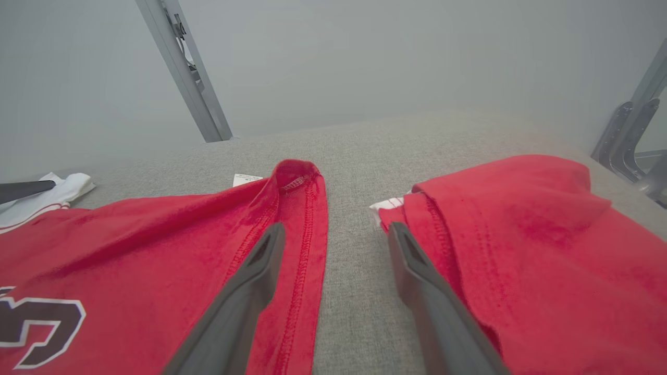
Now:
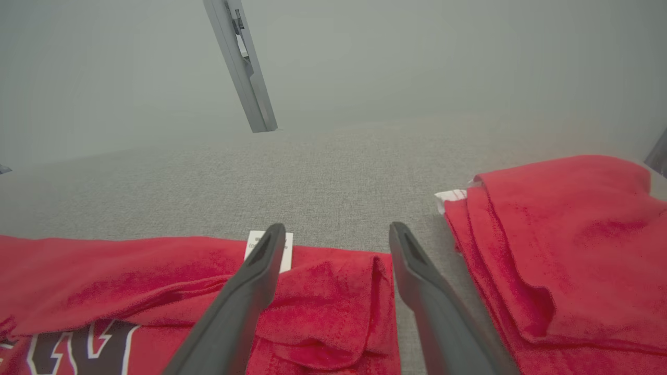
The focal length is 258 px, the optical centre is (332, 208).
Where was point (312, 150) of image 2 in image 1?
[253, 162]
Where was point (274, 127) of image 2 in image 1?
[229, 135]
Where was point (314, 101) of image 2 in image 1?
[269, 108]
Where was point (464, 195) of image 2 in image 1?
[401, 203]
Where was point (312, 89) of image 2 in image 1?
[266, 96]
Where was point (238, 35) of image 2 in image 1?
[182, 42]
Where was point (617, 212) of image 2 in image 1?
[559, 216]
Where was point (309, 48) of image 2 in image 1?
[258, 53]
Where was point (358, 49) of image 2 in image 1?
[309, 53]
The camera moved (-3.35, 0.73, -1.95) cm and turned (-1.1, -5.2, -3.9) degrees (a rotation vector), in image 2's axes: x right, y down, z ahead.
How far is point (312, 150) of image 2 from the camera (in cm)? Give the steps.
Match in image 1: (253, 162)
Lens distortion: small
Without the rotation = (253, 162) rotated by (1.1, 5.2, 3.9) degrees = (281, 154)
Disparity in x = 281 − 312 = -31 px
Pixels from centre = 281 − 332 = -51 px
Depth = (focal length × move right − pixels from centre × move ahead) / disparity = (258 × (-3.35) − (-51) × (-1.95)) / (-31) = (-864.3 − 99.45) / (-31) = -963.75 / (-31) = 31.1 cm
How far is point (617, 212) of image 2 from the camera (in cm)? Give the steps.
Match in image 1: (559, 216)
Lens distortion: too large to triangulate
Depth by eye ≈ 13.8 cm
